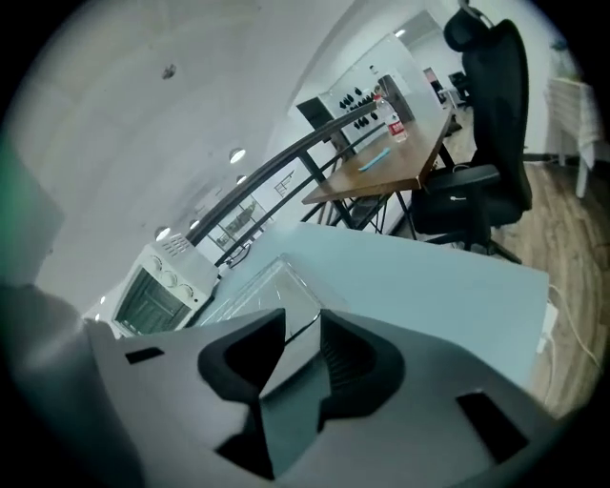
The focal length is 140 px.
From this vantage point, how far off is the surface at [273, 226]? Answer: About 64.7 cm.
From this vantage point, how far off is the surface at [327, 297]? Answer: About 15.7 cm.
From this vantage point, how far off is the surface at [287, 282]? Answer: About 22.9 cm.
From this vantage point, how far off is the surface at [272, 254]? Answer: About 37.2 cm.
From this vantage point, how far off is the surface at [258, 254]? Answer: About 46.2 cm.
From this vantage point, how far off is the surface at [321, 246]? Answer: About 24.7 cm.
